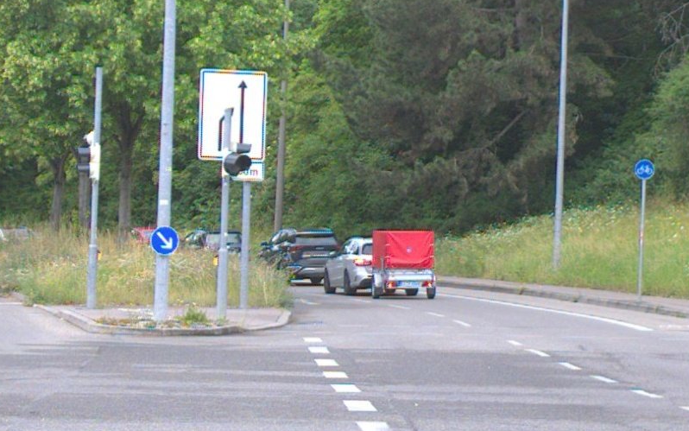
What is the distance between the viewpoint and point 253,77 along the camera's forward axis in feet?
175

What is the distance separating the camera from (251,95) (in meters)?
53.4

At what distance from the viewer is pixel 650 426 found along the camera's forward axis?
78.4 feet

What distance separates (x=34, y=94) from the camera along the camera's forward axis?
61.2 m
